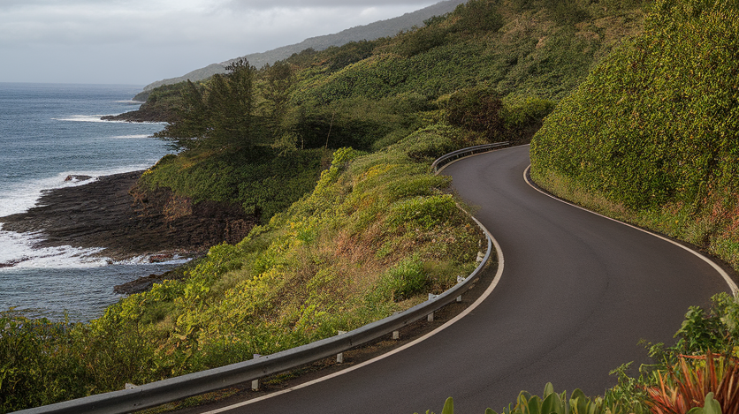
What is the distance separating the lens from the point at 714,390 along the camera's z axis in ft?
10.3

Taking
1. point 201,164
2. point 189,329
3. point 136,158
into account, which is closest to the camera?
point 189,329

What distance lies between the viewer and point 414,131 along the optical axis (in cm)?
4388

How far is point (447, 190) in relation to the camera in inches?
908

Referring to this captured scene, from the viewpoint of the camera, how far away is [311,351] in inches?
357

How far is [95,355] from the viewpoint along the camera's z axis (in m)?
8.44

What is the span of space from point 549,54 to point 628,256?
160 feet

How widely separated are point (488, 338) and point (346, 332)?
244 cm

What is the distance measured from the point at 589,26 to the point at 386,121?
28044 mm

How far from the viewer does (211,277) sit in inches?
967

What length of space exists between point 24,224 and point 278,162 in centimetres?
1674

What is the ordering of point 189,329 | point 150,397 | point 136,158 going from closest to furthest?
point 150,397 < point 189,329 < point 136,158

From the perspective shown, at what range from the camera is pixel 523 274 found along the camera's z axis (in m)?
14.3

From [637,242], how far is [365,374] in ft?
36.9

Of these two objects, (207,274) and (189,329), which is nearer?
(189,329)

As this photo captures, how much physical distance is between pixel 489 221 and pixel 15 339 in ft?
48.9

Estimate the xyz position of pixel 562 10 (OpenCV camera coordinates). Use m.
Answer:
(21.09, -21.47, 65.80)

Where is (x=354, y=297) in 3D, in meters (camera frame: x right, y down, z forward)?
(-0.34, 2.16, 14.92)

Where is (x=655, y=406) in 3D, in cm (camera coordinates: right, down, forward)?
(149, 104, 307)

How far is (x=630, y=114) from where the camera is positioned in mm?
19772

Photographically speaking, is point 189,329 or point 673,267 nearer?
point 673,267

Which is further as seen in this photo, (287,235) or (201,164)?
(201,164)

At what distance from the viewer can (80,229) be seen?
41.6 m
